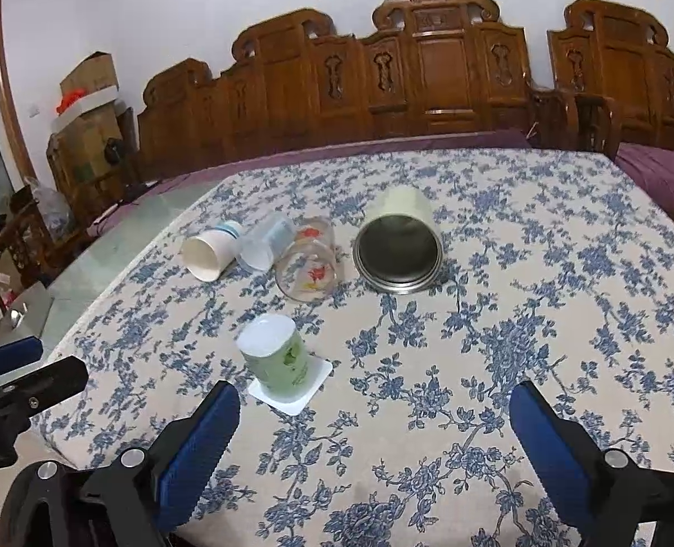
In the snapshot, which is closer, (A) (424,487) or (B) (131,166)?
(A) (424,487)

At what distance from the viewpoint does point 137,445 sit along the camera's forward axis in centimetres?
26.6

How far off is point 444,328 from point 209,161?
175.8cm

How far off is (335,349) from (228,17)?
1.797 metres

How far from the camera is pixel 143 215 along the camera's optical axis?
2.998ft

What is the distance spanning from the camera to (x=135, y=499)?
0.181 ft

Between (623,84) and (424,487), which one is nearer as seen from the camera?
(424,487)

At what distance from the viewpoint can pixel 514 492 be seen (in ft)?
0.561

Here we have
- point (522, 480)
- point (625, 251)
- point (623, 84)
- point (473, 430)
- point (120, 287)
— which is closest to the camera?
point (522, 480)

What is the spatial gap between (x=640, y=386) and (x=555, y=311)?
0.385ft

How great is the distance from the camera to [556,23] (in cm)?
92.8

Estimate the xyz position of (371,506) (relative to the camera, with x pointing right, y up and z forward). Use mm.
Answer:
(19, -154, 192)

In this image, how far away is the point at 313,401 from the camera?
277 millimetres

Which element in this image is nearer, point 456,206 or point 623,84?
point 456,206

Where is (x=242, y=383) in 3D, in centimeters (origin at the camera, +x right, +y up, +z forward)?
(-9.1, -10.2, 31.0)

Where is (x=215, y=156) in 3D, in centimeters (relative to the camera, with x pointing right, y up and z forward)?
(-65.6, 62.6, 170.0)

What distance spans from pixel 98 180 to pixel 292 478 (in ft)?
6.685

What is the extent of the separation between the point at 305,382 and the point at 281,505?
0.374 feet

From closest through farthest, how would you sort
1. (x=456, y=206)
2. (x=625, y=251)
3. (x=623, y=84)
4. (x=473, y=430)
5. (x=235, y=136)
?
(x=473, y=430) < (x=625, y=251) < (x=456, y=206) < (x=623, y=84) < (x=235, y=136)

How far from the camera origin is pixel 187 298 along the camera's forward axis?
0.457 m

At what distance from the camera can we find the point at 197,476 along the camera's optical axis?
0.080 metres

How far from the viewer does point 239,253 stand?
47.1 cm

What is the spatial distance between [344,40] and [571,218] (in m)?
1.297
